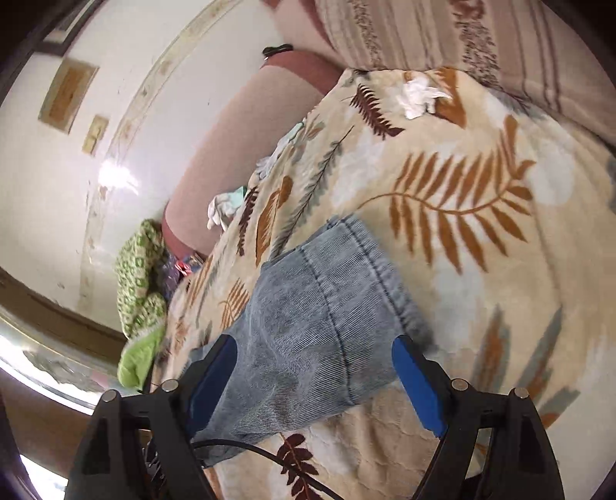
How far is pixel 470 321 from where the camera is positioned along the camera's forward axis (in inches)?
5.03

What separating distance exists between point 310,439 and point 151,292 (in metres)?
0.866

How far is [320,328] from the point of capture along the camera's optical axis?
19.3 centimetres

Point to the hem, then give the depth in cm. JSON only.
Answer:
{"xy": [389, 277], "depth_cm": 16.8}

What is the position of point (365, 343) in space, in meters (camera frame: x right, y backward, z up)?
(0.037, -0.158, -0.050)

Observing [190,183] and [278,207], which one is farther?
[190,183]

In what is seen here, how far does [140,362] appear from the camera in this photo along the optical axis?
68.6 cm

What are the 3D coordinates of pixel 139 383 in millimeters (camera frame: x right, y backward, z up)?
(-711, -700, -460)

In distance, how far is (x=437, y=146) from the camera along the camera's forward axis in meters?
0.192

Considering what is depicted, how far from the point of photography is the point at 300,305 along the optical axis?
0.224 metres

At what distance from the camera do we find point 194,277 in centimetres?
72.4

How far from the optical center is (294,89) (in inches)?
20.14

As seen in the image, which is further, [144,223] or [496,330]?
[144,223]

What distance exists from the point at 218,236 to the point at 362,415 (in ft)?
2.243

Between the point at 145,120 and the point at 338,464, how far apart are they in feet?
3.672

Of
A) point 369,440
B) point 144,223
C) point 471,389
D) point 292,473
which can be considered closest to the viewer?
point 471,389

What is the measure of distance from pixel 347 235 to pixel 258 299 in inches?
4.78

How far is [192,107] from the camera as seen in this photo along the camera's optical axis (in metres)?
0.659
